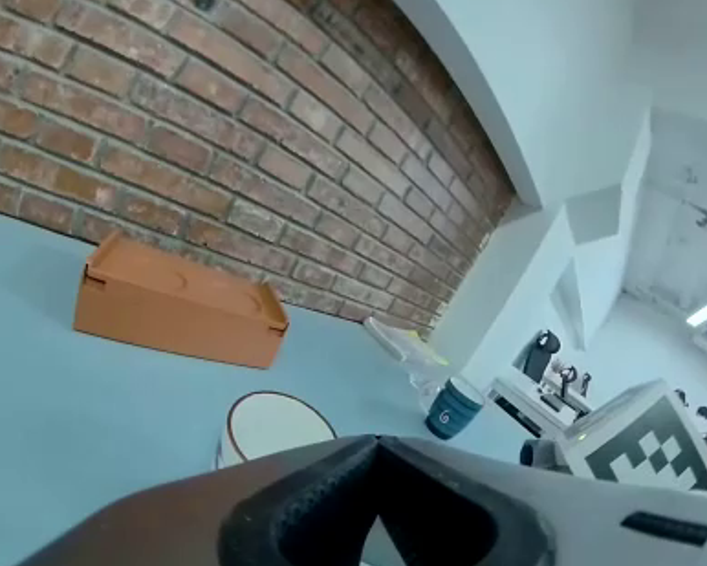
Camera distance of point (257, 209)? 20.4 in
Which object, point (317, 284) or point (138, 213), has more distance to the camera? Point (317, 284)
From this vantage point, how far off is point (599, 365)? 138.3 in
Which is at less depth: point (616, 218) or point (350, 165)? Point (350, 165)
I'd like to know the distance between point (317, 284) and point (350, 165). 11.2 in
